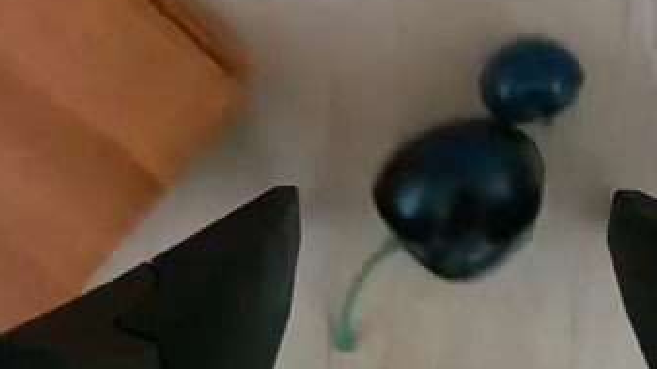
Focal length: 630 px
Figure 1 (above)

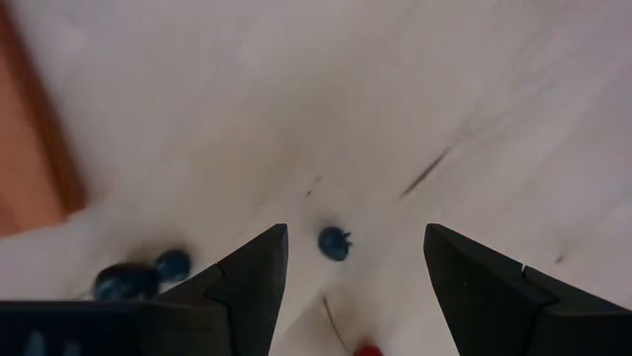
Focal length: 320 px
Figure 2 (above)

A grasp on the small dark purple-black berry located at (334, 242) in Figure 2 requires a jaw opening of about 1.8 centimeters.
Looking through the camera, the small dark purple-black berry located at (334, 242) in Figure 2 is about 16.3 centimeters away.
